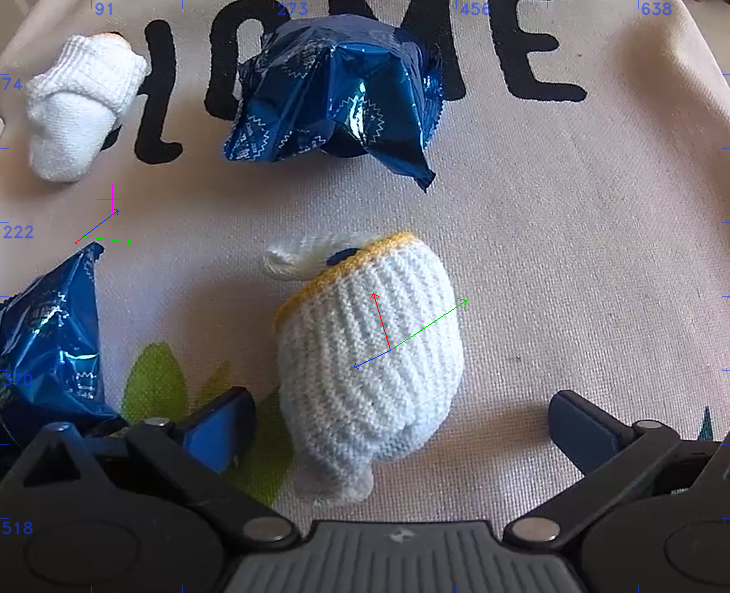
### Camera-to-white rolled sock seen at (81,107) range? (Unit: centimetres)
About 17.5 centimetres

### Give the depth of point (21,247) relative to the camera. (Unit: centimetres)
About 19.2 centimetres

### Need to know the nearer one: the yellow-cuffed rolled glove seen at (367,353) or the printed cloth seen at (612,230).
The yellow-cuffed rolled glove

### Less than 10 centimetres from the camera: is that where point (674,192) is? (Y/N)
N

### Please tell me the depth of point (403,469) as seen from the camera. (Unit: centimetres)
About 14.5 centimetres

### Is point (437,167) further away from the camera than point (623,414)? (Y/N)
Y

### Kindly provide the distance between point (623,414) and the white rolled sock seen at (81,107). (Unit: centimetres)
About 26.9 centimetres

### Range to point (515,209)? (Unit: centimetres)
About 17.6 centimetres

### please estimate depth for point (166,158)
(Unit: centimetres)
About 20.1 centimetres

